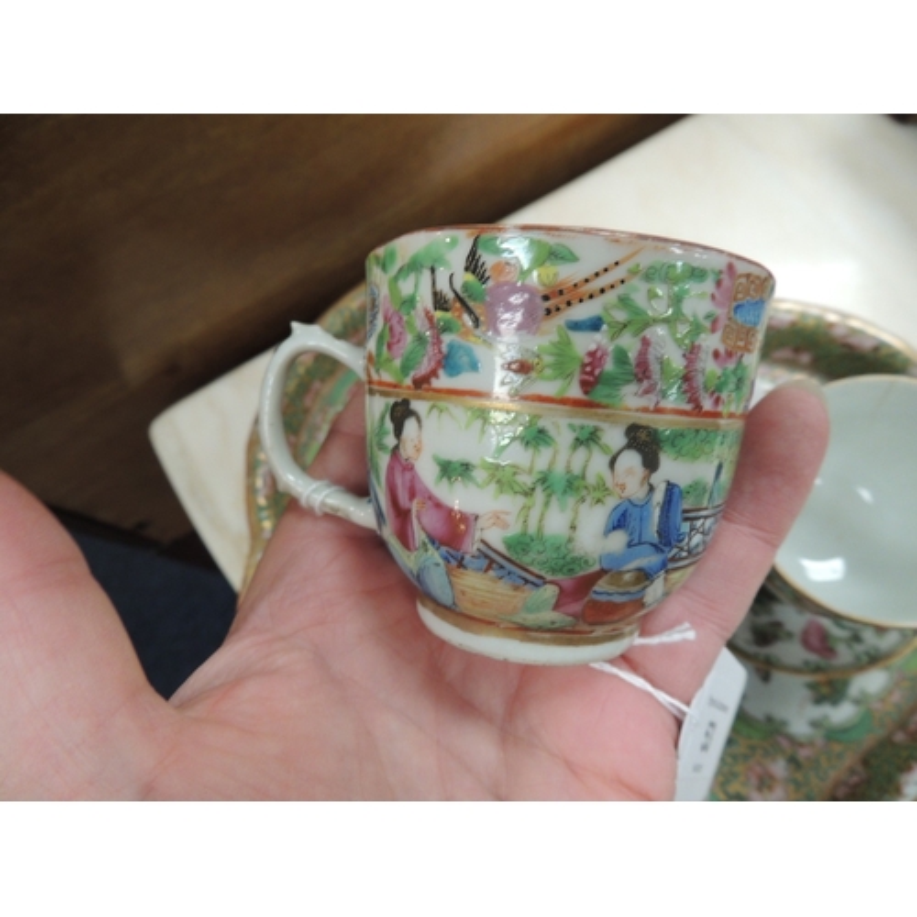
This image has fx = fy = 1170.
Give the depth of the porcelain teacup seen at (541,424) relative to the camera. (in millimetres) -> Close to 214 mm.
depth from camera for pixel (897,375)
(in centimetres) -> I'd estimate 32.1 cm.
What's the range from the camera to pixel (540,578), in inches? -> Maybe 8.9 in.
